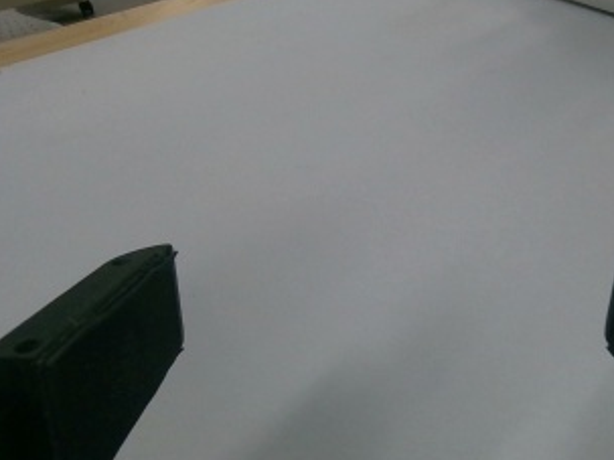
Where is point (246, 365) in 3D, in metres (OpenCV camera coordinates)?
(-0.021, 0.047, 0.154)

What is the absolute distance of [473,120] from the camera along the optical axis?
0.809 feet

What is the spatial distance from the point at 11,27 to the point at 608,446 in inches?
76.94

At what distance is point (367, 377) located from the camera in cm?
14.7

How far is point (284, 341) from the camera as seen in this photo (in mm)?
159

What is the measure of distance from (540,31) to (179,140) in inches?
10.95

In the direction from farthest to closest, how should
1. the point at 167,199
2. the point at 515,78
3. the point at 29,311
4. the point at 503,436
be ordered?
the point at 515,78 > the point at 167,199 > the point at 29,311 > the point at 503,436

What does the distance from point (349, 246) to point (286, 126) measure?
9.5cm

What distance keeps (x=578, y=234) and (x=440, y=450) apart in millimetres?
117

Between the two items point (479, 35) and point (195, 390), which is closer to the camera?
point (195, 390)

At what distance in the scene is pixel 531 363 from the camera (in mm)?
146

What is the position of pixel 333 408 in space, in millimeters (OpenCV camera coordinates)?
(9, 58, 141)

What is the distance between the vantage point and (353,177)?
21.8cm

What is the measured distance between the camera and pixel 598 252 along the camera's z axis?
0.579ft

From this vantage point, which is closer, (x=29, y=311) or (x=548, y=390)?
(x=548, y=390)

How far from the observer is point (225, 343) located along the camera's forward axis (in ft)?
0.526

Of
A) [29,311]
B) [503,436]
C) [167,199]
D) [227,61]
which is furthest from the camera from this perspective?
[227,61]

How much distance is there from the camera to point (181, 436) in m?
0.139

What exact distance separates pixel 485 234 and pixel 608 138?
111 millimetres

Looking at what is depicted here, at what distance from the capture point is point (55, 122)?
0.263 m

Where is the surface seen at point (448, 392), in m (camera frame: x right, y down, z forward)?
(0.047, 0.054, 0.142)

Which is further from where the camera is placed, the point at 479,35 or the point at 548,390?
the point at 479,35

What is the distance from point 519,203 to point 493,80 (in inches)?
4.57
